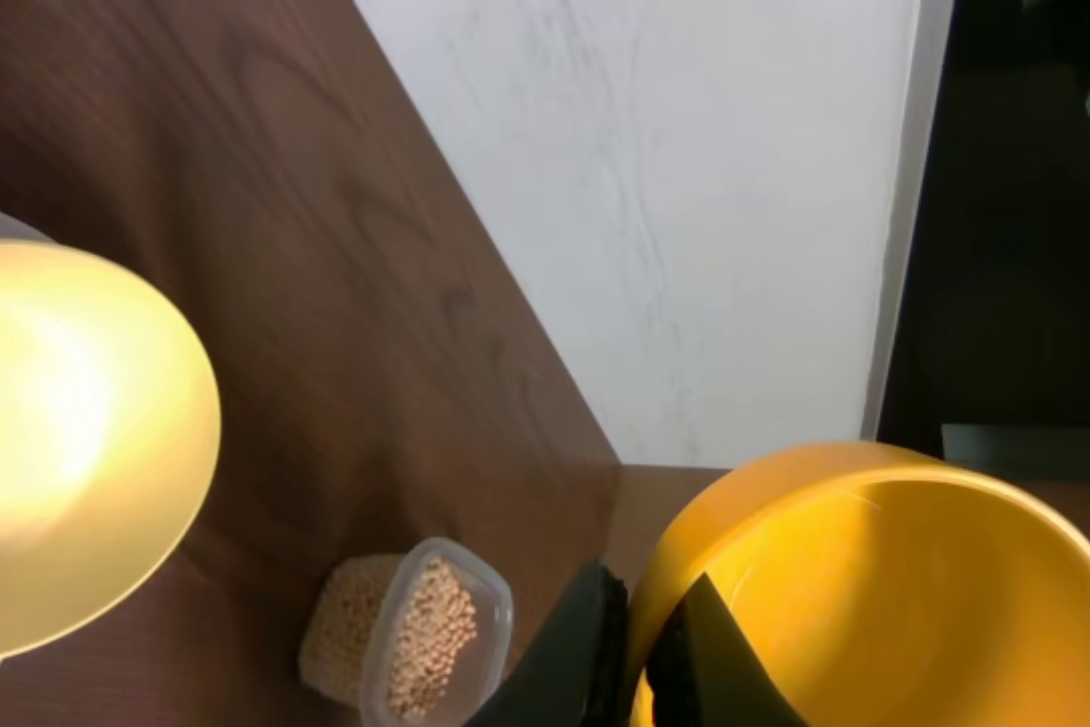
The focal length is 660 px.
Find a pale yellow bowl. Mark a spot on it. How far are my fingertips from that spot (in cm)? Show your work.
Where the fingertips would meet: at (637, 595), depth ≈ 9.5 cm
Pale yellow bowl: at (103, 376), depth ≈ 23.3 cm
Forward = object depth − fingertip depth = 23.3 − 9.5 = 13.8 cm
Right of the fingertips ≈ -19.3 cm
Down from the fingertips ≈ -2.9 cm
Total distance = √(forward² + right² + down²) = √(13.8² + (-19.3)² + (-2.9)²) = 23.9 cm
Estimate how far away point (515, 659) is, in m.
0.698
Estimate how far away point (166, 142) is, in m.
0.306
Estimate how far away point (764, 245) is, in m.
0.587
